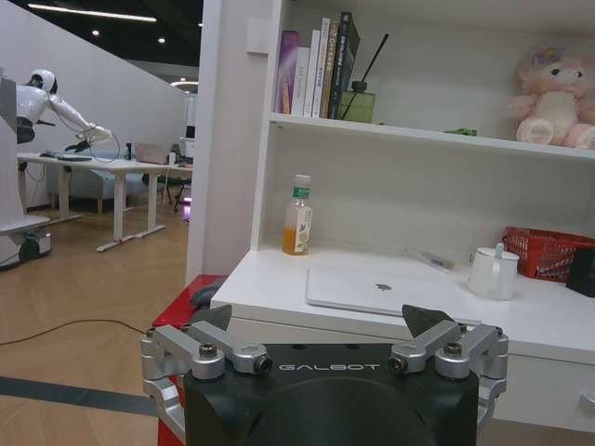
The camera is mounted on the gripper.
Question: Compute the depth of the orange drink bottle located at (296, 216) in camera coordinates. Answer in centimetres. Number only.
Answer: 92.0

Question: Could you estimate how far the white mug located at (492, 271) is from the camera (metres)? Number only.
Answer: 0.768

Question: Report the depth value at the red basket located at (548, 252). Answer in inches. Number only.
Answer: 37.6

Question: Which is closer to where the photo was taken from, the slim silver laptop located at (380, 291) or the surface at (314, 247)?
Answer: slim silver laptop located at (380, 291)

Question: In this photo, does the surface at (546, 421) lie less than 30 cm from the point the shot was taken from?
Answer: no

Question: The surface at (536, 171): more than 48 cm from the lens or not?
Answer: yes

